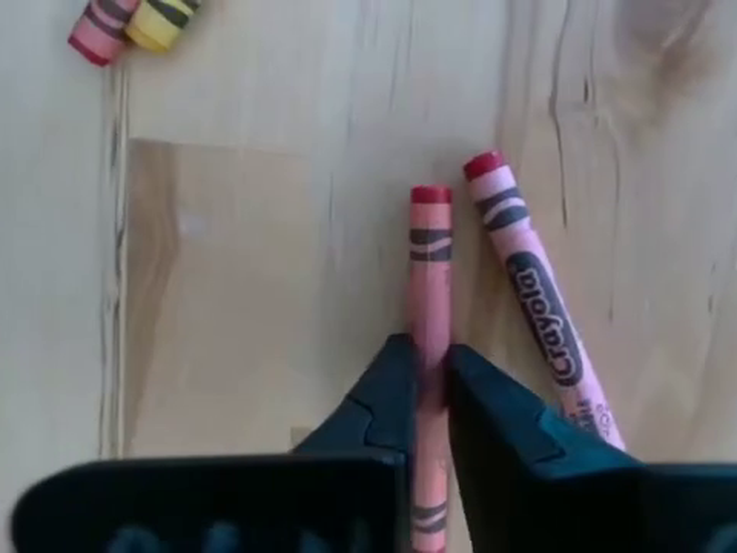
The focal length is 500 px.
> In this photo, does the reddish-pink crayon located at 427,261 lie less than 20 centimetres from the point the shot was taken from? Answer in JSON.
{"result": true}
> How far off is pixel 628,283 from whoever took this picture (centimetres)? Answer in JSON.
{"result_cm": 8.5}
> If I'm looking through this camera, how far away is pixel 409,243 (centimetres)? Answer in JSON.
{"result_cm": 9.0}
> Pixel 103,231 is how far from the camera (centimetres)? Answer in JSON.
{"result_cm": 10.1}
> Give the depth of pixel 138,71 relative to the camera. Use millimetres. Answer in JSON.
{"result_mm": 93}
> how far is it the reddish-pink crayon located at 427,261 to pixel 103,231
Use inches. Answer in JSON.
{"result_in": 2.6}
